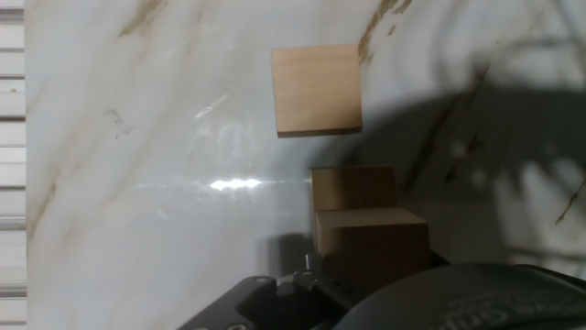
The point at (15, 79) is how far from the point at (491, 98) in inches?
13in

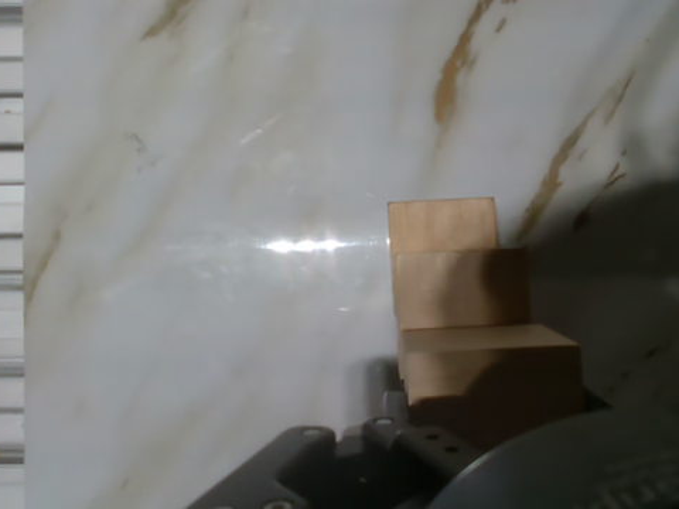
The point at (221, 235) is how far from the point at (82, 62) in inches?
5in

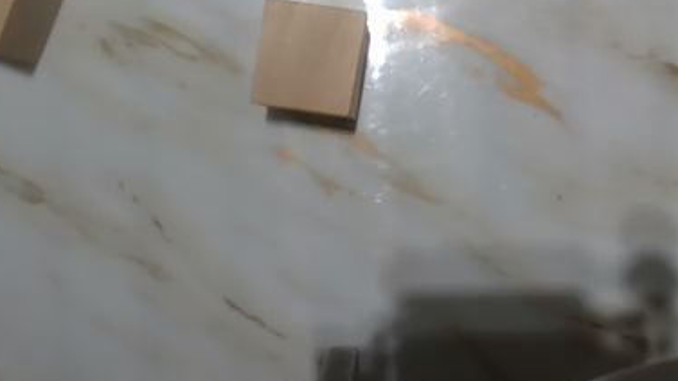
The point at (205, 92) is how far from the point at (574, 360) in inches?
9in

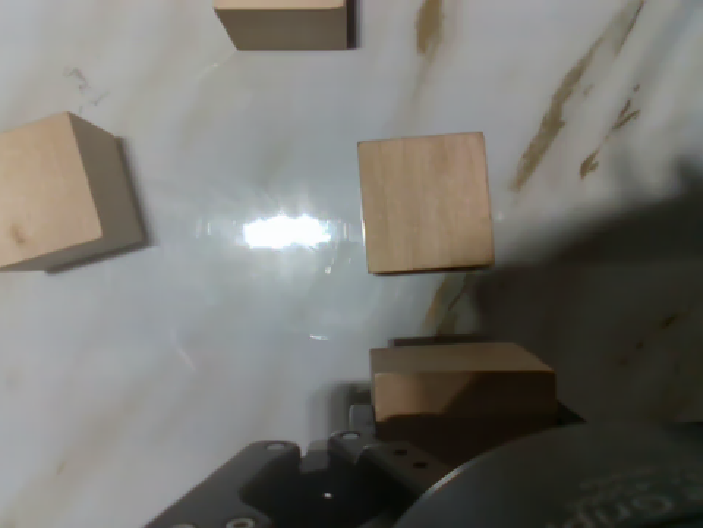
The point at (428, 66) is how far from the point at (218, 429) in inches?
7in

